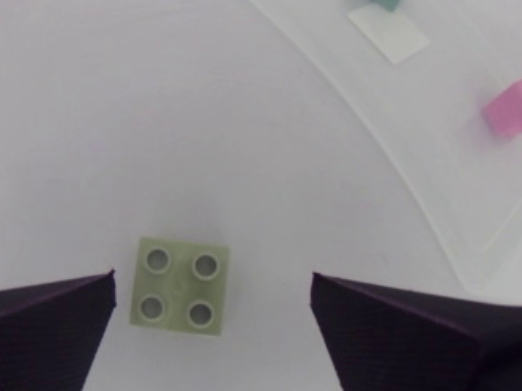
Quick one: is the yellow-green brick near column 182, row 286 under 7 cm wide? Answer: Yep
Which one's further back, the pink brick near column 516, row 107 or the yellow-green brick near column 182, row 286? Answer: pink brick
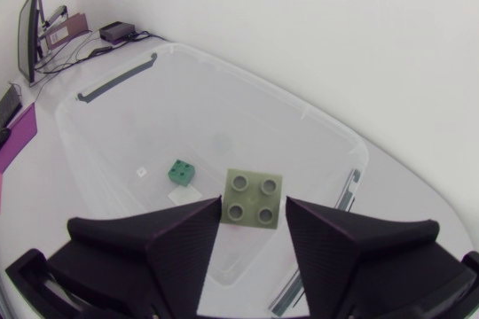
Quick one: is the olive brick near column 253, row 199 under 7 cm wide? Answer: Yep
